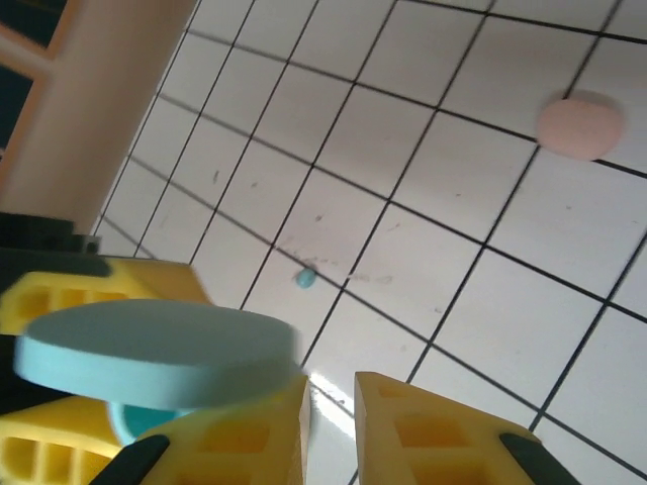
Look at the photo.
The estimated depth of point (241,437) from the camera is 7.2 cm.
Along the camera's viewing axis, point (631,329) is 29.6 cm out.
In terms of distance to the camera, between point (101,279) and point (248,392) the larger belongs to point (101,279).
By my estimate, point (327,43) is 45.7 cm from the camera.
Straight-line distance, point (327,43) to point (43,72): 38.8 cm.
Point (43,72) lies at roughly 53.2 cm from the camera.
